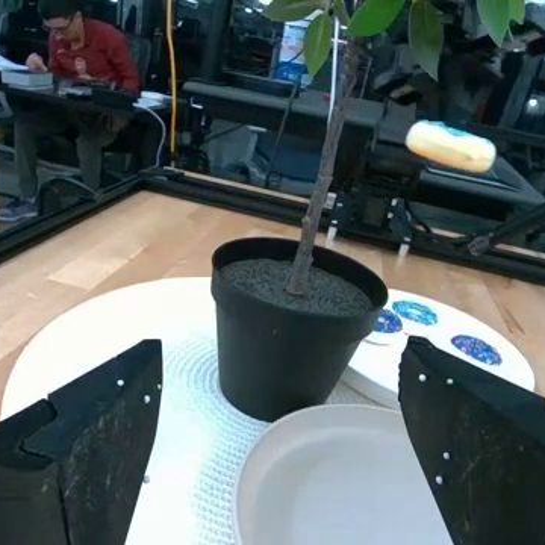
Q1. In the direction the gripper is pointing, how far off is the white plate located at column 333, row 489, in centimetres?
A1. 13.6 cm

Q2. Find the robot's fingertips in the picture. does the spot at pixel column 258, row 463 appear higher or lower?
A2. lower

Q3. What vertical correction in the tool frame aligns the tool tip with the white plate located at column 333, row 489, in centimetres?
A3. down 16.4 cm

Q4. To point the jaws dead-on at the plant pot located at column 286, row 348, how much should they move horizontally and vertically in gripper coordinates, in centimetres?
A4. right 1.9 cm; down 8.8 cm

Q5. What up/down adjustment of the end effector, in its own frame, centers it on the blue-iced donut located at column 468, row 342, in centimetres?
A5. down 15.6 cm

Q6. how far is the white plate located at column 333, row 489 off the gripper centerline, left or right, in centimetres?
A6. right 4.6 cm

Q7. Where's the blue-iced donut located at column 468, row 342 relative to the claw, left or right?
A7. right

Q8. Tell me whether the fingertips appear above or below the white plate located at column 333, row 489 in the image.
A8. above

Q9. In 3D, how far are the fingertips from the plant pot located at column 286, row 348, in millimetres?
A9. 194 mm

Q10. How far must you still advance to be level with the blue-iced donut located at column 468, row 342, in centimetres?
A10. 31.1 cm

